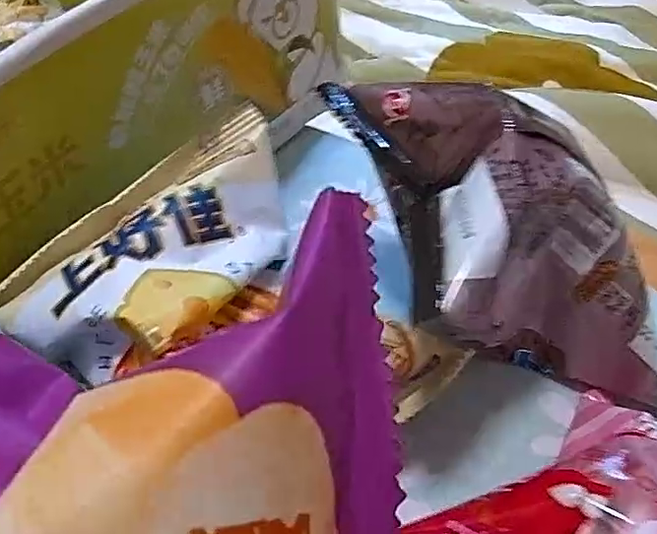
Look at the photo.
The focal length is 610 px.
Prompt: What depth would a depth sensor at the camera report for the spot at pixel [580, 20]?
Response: 0.811 m

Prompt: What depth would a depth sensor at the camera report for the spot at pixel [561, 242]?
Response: 0.165 m

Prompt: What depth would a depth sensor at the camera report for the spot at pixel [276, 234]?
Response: 0.194 m

